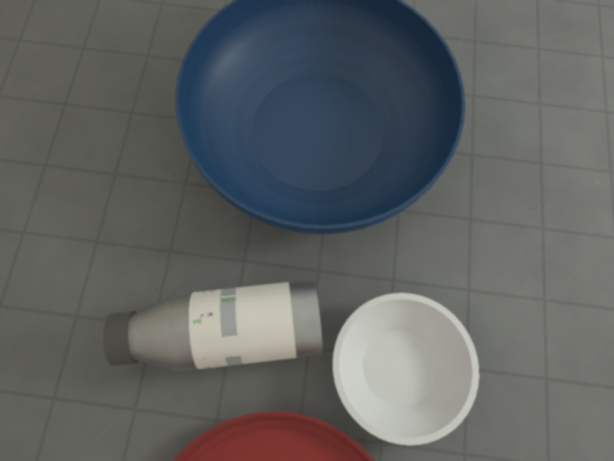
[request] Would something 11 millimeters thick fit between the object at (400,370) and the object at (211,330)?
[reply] No.
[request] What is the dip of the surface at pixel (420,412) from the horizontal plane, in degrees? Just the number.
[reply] 43
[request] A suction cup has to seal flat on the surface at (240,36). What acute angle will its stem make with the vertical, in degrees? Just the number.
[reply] 55
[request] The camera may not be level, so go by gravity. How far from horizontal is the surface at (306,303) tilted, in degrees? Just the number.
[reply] 14
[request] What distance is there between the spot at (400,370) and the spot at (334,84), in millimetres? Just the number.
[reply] 206
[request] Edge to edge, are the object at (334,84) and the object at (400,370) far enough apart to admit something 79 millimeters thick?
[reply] No.
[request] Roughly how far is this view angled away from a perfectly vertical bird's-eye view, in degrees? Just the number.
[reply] 18
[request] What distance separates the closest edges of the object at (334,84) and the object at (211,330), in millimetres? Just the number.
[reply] 27
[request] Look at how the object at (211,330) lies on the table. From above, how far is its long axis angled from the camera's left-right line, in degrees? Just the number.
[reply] 7
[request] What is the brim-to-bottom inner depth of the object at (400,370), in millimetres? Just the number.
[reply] 18
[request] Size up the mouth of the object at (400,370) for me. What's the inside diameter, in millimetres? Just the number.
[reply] 77
